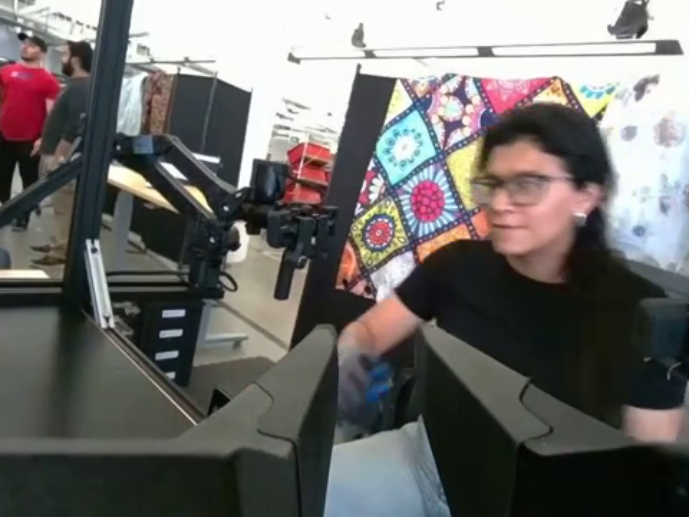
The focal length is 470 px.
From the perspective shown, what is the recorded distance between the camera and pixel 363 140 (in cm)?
255.1

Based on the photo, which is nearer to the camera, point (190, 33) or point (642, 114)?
point (642, 114)

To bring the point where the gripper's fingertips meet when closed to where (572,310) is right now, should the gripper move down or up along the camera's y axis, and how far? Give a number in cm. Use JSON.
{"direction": "down", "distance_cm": 6.0}

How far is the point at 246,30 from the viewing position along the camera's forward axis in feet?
13.560

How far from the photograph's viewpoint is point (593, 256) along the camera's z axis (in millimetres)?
719

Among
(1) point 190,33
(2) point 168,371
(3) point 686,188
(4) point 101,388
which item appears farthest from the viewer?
(1) point 190,33

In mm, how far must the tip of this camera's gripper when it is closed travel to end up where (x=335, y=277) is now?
2523

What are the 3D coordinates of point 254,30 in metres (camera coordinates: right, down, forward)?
(-0.799, -2.021, 4.115)

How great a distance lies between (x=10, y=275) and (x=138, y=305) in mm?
200

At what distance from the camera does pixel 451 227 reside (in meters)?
2.266

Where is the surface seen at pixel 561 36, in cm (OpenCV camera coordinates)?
(150.8, -153.9, 324.4)

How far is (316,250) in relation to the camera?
2.800ft

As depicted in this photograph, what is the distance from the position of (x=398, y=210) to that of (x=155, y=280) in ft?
5.560

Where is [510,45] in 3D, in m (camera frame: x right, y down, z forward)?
(1.182, -1.522, 3.336)

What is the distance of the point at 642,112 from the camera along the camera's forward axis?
167.7 cm

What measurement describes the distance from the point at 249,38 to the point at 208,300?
12.626 ft

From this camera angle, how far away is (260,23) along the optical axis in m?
4.094

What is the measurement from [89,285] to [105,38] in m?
0.380

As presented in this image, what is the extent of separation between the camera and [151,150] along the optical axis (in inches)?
36.86

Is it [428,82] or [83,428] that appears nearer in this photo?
[83,428]

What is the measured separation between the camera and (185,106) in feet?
11.770

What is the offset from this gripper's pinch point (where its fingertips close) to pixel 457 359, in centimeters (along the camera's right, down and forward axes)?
(1.2, -0.2, -2.5)

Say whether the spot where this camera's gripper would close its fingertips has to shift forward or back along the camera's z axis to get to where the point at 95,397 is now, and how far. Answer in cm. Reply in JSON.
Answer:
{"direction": "forward", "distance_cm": 37.9}

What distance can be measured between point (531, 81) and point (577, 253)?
1614mm

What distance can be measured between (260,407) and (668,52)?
3.633 meters

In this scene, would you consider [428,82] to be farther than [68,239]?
Yes

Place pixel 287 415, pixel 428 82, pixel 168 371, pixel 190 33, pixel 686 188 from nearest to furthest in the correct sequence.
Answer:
pixel 287 415 → pixel 168 371 → pixel 686 188 → pixel 428 82 → pixel 190 33
